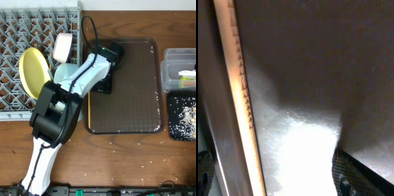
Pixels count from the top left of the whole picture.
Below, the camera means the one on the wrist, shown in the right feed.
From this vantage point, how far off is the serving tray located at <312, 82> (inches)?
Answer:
3.2 inches
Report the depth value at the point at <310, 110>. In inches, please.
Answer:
3.5 inches
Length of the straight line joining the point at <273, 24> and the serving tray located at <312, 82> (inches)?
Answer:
1.2 inches
